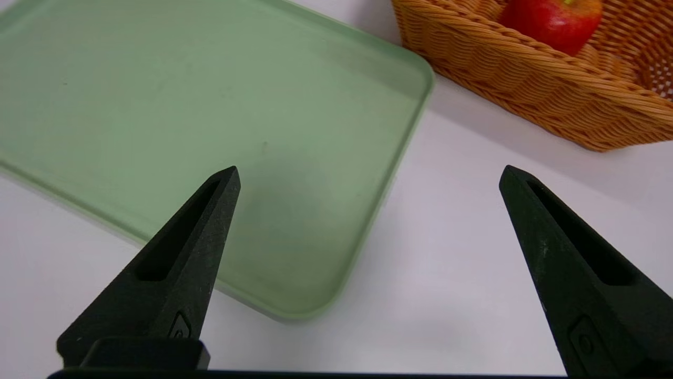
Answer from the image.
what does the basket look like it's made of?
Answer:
woven wicker or rattan-style strands
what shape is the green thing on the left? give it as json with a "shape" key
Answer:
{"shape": "rectangle with rounded corners"}
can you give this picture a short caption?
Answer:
gripper over a tabletop with tray and fruit
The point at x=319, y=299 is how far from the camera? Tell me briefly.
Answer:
23.9 cm, roughly.
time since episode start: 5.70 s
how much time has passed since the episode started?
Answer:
it's been 5.70 s since the episode started.
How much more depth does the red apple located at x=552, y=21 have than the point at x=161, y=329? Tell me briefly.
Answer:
21.4 cm farther.
